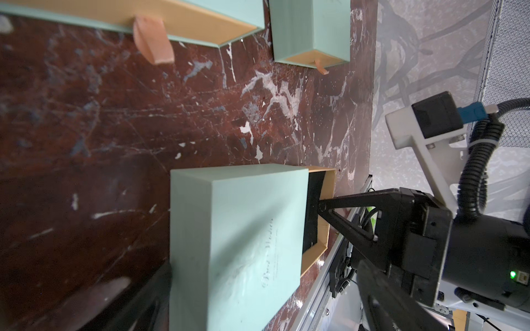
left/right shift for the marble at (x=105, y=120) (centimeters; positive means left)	6.4
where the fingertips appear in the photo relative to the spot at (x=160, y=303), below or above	above
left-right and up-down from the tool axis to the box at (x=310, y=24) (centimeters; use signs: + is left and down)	(-3.2, -11.2)
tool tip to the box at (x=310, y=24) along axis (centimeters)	9.5
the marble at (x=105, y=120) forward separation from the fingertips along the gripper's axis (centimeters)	1.2
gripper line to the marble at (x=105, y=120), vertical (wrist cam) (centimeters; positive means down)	-6.9
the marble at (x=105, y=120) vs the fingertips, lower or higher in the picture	higher
